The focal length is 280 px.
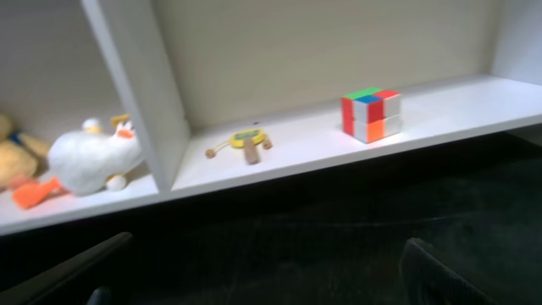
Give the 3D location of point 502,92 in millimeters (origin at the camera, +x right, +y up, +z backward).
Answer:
(335, 90, -395)

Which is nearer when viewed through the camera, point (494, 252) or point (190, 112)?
point (494, 252)

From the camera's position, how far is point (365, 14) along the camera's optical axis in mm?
427

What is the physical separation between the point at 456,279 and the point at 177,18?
44.2 cm

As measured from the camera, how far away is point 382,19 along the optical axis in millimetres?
432

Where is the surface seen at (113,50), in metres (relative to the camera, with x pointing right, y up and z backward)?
(-0.139, 0.094, -0.246)

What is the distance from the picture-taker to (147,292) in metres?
0.300

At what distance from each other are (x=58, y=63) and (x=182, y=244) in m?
0.322

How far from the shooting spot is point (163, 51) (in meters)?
0.399

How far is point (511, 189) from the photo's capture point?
0.337 metres

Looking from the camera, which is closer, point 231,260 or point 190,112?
point 231,260

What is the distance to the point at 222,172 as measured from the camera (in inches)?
12.88

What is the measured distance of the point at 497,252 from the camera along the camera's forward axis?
0.267 metres

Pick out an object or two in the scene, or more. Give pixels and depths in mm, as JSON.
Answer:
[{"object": "rattle", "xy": [246, 145], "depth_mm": 357}, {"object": "white duck", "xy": [89, 161], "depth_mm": 313}, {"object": "cube", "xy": [371, 114], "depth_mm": 307}]

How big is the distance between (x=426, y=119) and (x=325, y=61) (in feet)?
0.596

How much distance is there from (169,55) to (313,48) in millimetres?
224

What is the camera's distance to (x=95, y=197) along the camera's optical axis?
32.8 cm

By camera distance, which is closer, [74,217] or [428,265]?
[428,265]
